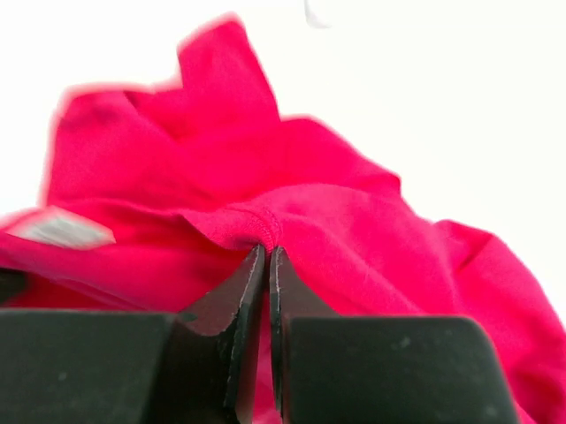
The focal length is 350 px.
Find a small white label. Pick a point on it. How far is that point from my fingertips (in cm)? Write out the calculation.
Where the fingertips would meet: at (268, 255), depth ~ 14.9 cm
Small white label: at (57, 227), depth ~ 15.0 cm
Ahead = object depth - fingertip depth = 15.0 - 14.9 = 0.1 cm
Right of the fingertips ~ -9.2 cm
Down from the fingertips ~ -1.2 cm
Distance = sqrt(ahead**2 + right**2 + down**2) = sqrt(0.1**2 + (-9.2)**2 + (-1.2)**2) = 9.3 cm
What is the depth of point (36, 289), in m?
0.187
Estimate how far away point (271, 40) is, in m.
0.293
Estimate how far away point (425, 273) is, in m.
0.207
